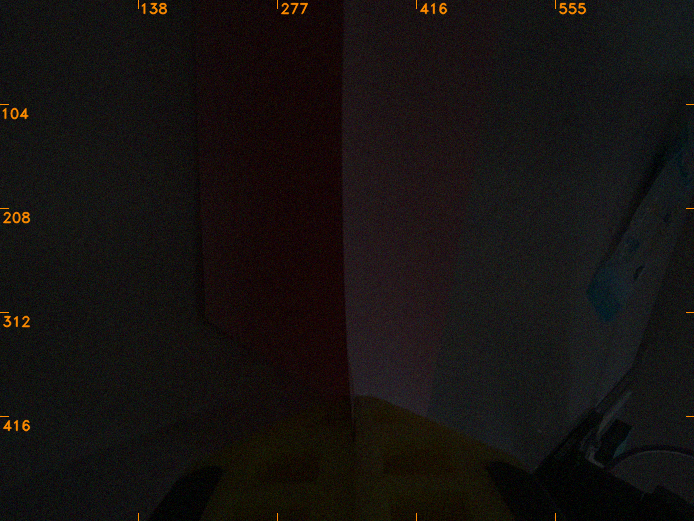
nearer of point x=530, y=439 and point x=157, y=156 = point x=157, y=156
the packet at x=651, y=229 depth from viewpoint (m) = 0.316
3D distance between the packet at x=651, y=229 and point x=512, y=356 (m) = 0.177
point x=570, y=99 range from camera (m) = 0.189
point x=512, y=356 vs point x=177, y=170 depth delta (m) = 0.153
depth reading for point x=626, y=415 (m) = 0.630
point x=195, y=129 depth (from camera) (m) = 0.081
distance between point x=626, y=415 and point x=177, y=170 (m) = 0.751
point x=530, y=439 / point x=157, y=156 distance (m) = 0.327
